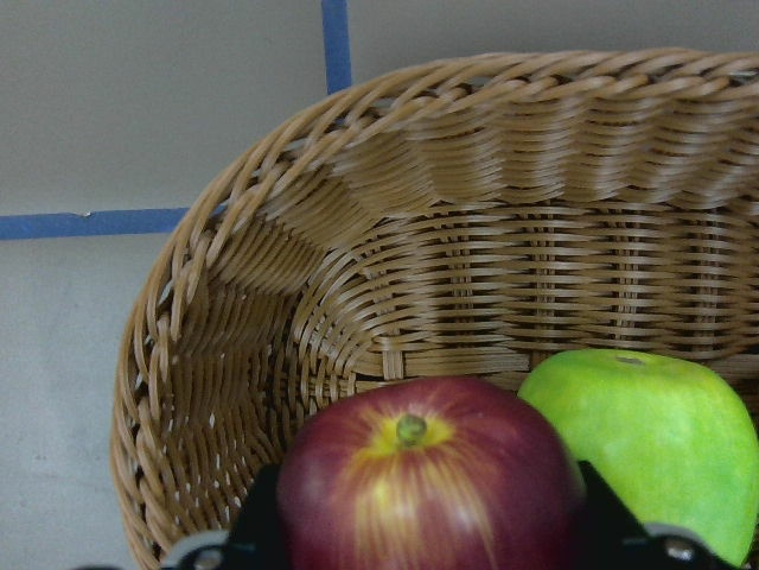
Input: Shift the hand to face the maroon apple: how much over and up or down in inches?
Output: right 0.0 inches and up 0.6 inches
